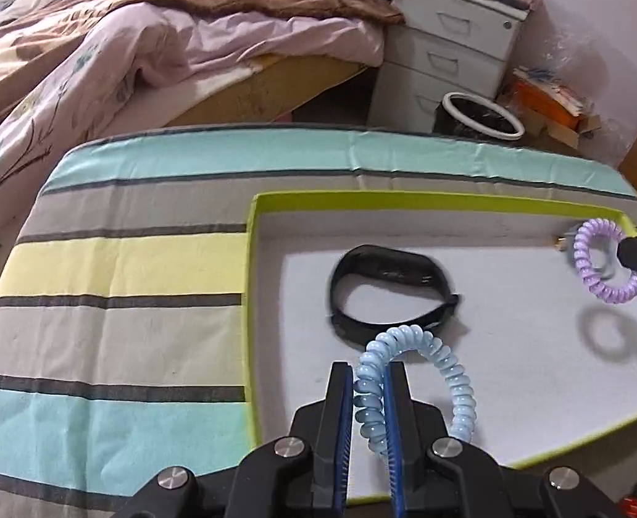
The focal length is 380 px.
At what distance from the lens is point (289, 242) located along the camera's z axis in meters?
0.22

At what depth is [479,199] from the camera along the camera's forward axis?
21.9 cm

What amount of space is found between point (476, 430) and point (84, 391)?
0.19 meters

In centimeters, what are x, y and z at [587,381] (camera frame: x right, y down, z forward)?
(15.2, 7.0, 16.9)

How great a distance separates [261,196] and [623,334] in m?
0.25

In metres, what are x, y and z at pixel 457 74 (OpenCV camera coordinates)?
(0.410, -0.577, 1.015)

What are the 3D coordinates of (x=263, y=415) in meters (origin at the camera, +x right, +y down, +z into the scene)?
(-0.025, 0.066, 0.151)

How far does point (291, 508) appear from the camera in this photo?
62mm

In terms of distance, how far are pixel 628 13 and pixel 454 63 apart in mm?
813

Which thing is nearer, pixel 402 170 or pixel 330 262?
pixel 330 262

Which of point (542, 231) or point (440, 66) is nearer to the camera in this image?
point (542, 231)

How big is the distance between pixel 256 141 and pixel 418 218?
140 millimetres

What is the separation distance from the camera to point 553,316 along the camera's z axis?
0.20 m

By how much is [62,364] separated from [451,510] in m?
0.18

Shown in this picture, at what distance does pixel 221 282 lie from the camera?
0.20 metres

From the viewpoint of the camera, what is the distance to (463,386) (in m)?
0.14

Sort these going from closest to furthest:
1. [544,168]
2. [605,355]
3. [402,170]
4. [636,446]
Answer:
[636,446]
[605,355]
[402,170]
[544,168]

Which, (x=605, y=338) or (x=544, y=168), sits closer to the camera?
(x=605, y=338)

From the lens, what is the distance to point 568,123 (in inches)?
42.76

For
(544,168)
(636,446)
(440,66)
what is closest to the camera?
(636,446)

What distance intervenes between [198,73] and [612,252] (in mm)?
706

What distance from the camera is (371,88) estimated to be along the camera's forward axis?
1358 millimetres

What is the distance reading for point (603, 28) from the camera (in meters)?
0.93
